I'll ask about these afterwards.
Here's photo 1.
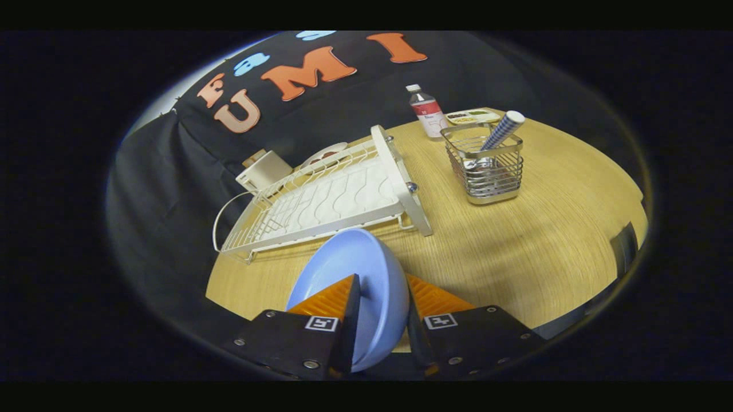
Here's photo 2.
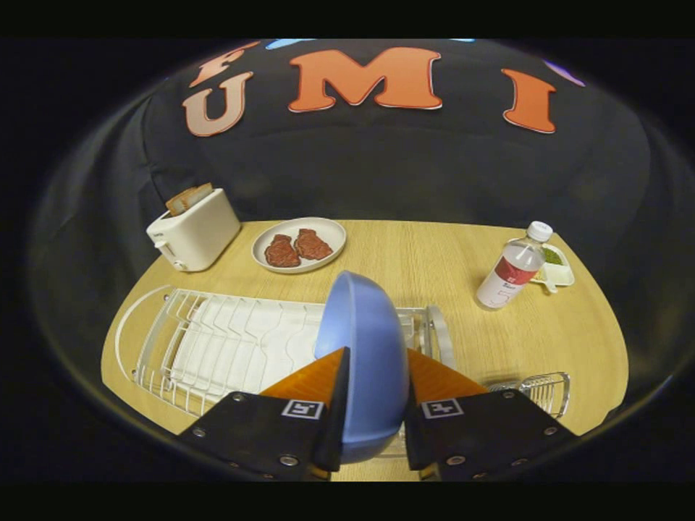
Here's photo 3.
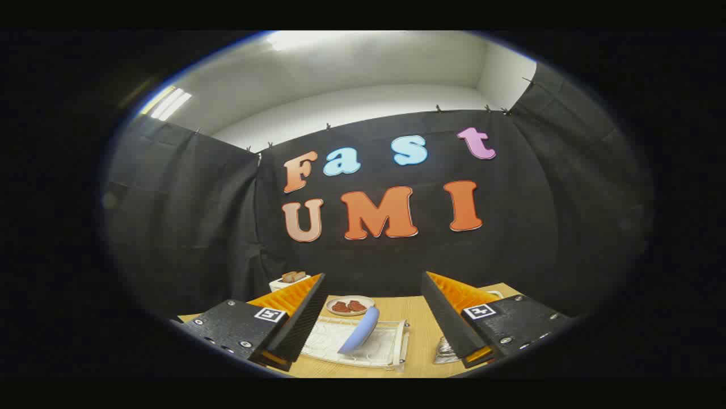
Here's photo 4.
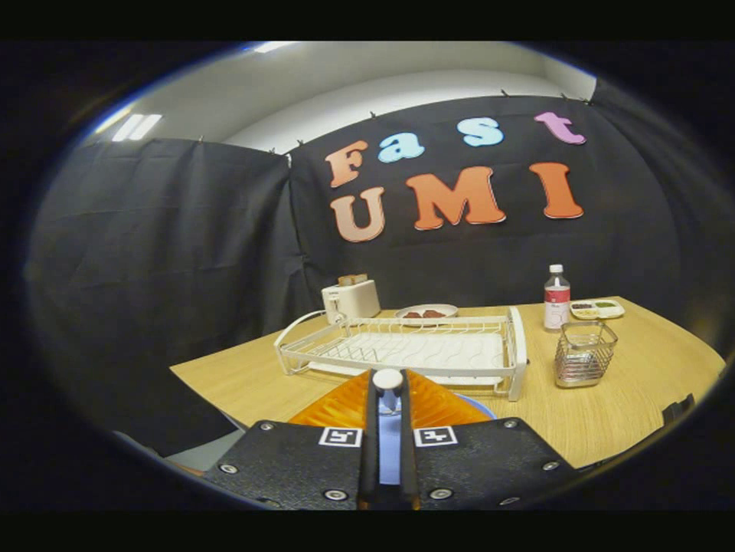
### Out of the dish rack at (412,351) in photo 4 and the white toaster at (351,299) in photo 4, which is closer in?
the dish rack

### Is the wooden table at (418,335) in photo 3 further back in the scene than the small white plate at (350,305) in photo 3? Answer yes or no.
no

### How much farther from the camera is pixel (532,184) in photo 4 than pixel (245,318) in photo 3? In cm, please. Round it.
60 centimetres

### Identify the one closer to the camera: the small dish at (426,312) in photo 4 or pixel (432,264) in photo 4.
the small dish at (426,312) in photo 4

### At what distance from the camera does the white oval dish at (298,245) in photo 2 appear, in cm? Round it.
47 centimetres

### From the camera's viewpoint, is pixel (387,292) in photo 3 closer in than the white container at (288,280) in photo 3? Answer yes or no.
no

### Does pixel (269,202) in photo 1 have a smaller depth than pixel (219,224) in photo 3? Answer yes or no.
yes

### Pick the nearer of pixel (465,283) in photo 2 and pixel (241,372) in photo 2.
pixel (241,372) in photo 2

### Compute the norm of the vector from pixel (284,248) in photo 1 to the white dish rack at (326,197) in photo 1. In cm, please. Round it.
16 centimetres

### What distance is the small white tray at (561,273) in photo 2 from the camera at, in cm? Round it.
34 centimetres

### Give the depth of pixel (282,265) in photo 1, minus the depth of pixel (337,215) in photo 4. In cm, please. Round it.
-79 centimetres

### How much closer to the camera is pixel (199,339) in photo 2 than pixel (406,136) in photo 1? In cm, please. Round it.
13 centimetres

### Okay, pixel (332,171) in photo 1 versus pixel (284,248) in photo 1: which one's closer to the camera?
pixel (284,248) in photo 1

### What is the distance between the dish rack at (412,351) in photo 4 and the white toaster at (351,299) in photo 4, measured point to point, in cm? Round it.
30 centimetres

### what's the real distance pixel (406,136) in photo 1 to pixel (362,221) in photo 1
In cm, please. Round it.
35 centimetres

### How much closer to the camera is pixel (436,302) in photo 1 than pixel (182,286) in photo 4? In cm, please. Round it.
71 centimetres

